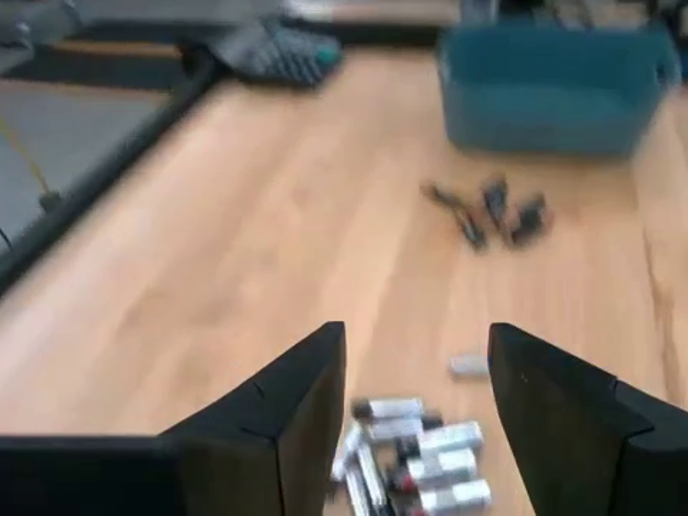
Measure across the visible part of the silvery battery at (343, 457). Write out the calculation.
Actual span ≈ 3.3 cm
Endpoints: (332, 480), (360, 425)
Apparent span = √((360 − 332)² + (480 − 425)²) = 62 px
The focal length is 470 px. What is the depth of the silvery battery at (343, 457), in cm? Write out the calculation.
Depth = focal length × actual span / apparent span = 470 × 3.3 / 62 = 25.0 cm
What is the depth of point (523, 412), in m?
0.086
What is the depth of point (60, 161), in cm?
205.8
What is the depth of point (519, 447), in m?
0.089
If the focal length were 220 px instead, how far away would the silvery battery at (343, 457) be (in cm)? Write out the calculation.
Depth = focal length × actual span / apparent span = 220 × 3.3 / 62 = 11.7 cm
